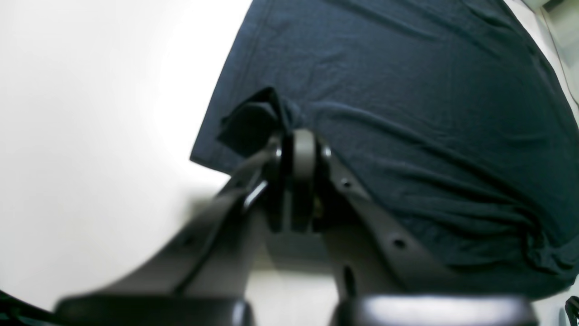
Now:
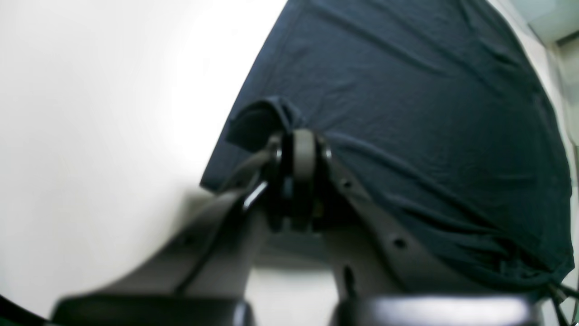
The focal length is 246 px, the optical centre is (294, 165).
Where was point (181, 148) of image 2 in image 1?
[167, 125]
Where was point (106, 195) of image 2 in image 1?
[89, 177]
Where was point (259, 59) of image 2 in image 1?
[241, 34]
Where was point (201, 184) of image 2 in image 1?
[190, 159]
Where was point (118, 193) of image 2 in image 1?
[101, 174]
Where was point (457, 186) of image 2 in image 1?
[467, 149]
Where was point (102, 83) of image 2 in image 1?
[78, 65]
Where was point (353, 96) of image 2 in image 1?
[344, 65]
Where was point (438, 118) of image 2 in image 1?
[436, 83]
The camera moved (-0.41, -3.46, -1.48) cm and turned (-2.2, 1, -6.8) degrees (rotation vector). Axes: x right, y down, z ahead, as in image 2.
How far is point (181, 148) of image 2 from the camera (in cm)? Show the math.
In image 1: (167, 125)
Lens distortion: small
Corrected for the turn = (167, 125) rotated by (2.2, -1, 6.8) degrees = (167, 100)
Disparity in y = 100 - 148 = -48 px
Pixels from centre = 100 - 165 = -65 px
Depth = (focal length * move down - pixels from centre * move ahead) / disparity = (246 * (-3.46) - (-65) * (-1.48)) / (-48) = (-851.16 - 96.2) / (-48) = -947.36 / (-48) = 19.7 cm
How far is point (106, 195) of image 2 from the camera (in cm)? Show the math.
In image 1: (89, 177)
Lens distortion: small
Corrected for the turn = (89, 177) rotated by (2.2, -1, 6.8) degrees = (82, 143)
Disparity in y = 143 - 195 = -52 px
Pixels from centre = 143 - 165 = -22 px
Depth = (focal length * move down - pixels from centre * move ahead) / disparity = (246 * (-3.46) - (-22) * (-1.48)) / (-52) = (-851.16 - 32.56) / (-52) = -883.72 / (-52) = 17.0 cm
